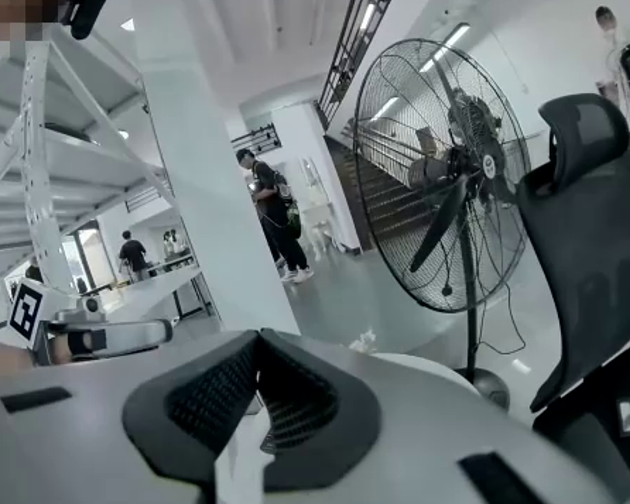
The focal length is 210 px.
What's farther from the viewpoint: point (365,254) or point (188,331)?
Point (365,254).

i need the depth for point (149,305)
0.40m.

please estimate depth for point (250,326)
0.71m.

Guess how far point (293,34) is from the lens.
4.02m.

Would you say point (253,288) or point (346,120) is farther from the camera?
Point (346,120).

